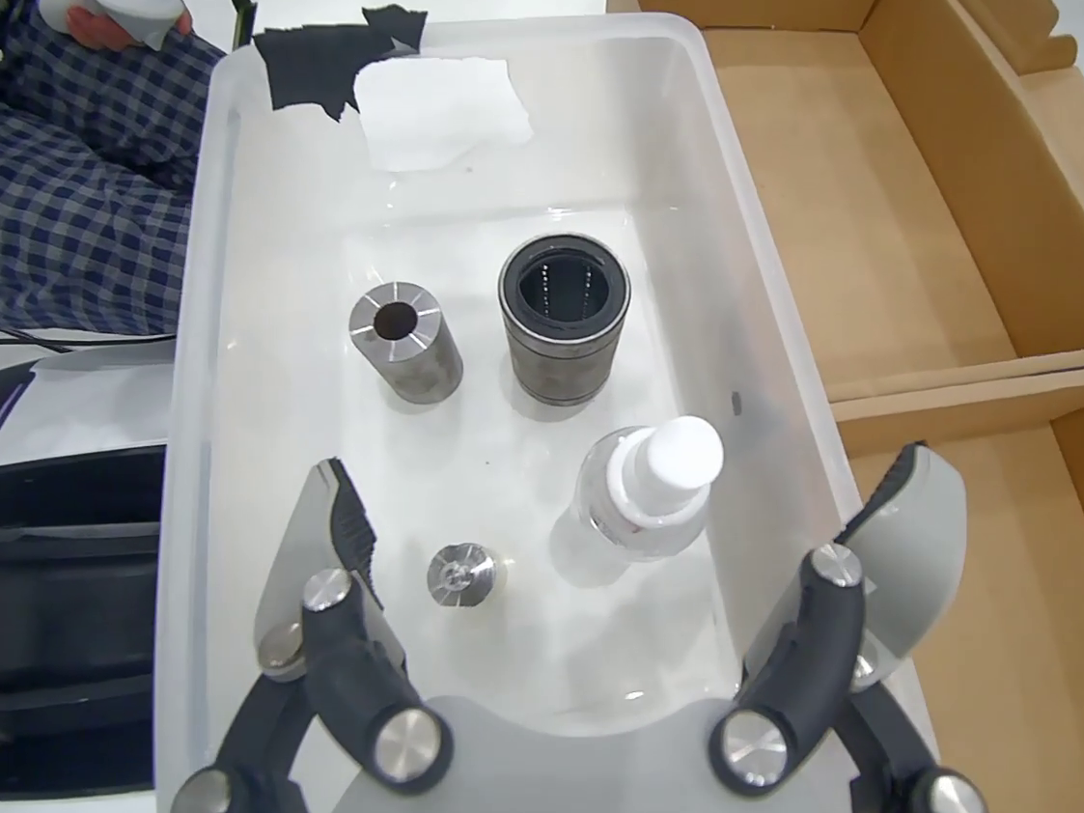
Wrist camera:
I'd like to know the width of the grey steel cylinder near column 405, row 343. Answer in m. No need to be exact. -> 0.04 metres
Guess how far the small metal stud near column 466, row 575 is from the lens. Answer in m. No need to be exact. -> 0.17 metres
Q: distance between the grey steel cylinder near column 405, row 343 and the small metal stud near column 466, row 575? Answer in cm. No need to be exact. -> 10 centimetres
